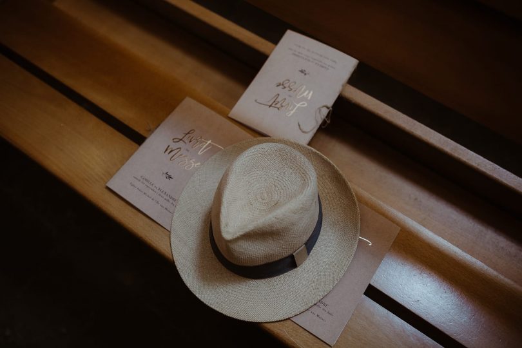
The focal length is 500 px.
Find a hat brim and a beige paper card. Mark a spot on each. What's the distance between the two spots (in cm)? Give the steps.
Hat brim: pixel (269, 289), depth ≈ 74.7 cm
Beige paper card: pixel (173, 158), depth ≈ 87.1 cm
Difference across the image ≈ 25.9 cm
Depth difference = 87.1 − 74.7 = 12.4 cm
Straight-line distance = √(difference across the image² + depth difference²) = √(25.9² + 12.4²) = 28.7 cm
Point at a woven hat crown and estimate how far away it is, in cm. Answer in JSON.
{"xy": [264, 205], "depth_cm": 70.1}
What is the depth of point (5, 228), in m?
1.211
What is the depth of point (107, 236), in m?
1.193
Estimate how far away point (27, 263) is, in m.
1.173
